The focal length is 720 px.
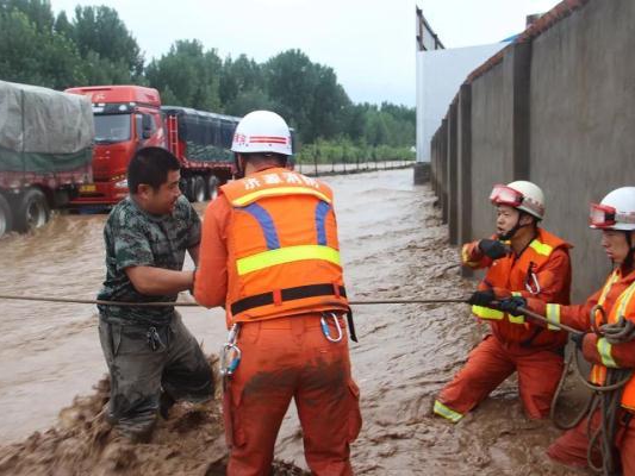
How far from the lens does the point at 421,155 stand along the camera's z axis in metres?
32.1

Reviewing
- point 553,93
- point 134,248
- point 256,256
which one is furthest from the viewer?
point 553,93

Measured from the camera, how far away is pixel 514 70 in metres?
6.09

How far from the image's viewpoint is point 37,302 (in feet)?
29.2

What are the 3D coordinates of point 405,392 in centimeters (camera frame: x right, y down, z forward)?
(60, 105, 488)

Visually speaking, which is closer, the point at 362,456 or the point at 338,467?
the point at 338,467

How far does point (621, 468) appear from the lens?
3306 mm

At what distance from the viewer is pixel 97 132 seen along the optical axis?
18829mm

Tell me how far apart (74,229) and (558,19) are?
42.7 feet

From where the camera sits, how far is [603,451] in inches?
125

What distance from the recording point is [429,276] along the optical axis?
8.78 m

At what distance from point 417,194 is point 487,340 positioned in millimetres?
20116

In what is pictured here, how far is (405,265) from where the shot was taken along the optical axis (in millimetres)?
9862

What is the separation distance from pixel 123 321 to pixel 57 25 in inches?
1844

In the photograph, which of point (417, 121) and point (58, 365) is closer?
point (58, 365)

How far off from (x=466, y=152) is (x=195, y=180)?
15313mm

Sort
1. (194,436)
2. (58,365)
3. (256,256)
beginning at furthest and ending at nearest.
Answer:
(58,365), (194,436), (256,256)

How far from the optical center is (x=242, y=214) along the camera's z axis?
2.88m

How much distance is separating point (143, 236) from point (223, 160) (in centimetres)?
2225

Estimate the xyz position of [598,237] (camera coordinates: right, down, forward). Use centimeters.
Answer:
(167, 0, 429)

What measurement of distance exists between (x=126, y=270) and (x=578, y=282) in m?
2.89

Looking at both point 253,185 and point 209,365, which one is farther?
point 209,365

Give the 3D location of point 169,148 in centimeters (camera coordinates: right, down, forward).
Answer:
(-443, -270, 2155)
